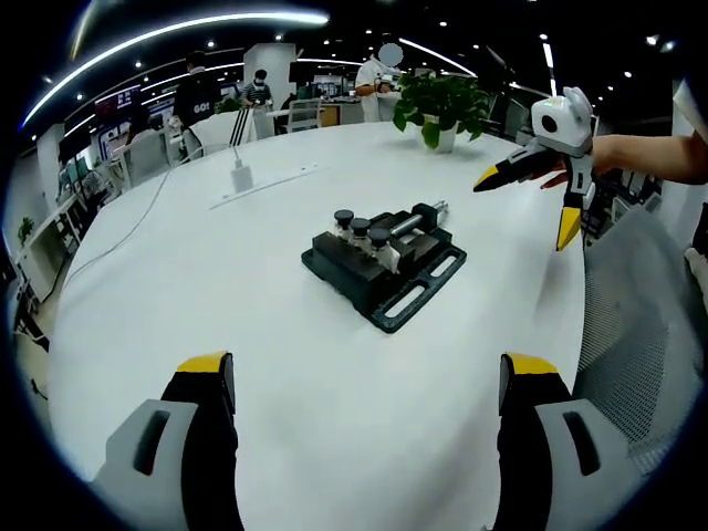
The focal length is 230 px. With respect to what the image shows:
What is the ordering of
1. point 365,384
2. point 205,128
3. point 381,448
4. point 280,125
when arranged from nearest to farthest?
point 381,448 < point 365,384 < point 205,128 < point 280,125

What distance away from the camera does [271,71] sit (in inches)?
125.20

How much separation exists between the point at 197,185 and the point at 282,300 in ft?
1.636

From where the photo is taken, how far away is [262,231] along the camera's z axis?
0.308 metres

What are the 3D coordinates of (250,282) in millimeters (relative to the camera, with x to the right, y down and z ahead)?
(-122, 27, 232)

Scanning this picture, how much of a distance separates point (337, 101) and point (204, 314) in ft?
19.524

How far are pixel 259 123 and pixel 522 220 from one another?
1170 millimetres

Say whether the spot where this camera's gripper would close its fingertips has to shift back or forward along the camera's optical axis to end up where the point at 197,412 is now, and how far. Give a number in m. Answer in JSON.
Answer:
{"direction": "back", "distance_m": 0.065}

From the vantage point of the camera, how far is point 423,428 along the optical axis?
12.7cm

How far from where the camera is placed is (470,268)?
260 millimetres

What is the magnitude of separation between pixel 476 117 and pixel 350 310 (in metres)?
0.748

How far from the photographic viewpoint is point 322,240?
22.0 centimetres

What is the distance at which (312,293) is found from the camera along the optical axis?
225 millimetres

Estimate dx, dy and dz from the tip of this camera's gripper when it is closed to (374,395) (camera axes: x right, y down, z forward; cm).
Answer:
(0.4, 4.1, 3.3)

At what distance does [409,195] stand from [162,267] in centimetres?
42.8

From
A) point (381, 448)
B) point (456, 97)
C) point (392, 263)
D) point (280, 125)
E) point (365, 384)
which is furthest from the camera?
point (280, 125)

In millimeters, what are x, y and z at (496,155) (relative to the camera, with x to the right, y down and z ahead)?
(587, -454, 846)

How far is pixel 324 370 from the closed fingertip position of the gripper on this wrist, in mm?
64

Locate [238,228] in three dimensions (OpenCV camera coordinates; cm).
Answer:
(-18.8, -4.4, 31.5)

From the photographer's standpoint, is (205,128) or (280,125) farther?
(280,125)

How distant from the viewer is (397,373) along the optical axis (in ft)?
0.535

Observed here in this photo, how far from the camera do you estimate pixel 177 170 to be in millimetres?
637

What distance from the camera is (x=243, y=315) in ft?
0.647

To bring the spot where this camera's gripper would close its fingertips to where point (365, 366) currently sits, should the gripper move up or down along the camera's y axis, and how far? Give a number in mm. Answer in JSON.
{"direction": "down", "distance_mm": 25}

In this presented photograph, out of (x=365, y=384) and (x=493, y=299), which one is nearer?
(x=365, y=384)

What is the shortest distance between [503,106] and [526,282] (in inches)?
80.94

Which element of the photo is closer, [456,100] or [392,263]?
[392,263]
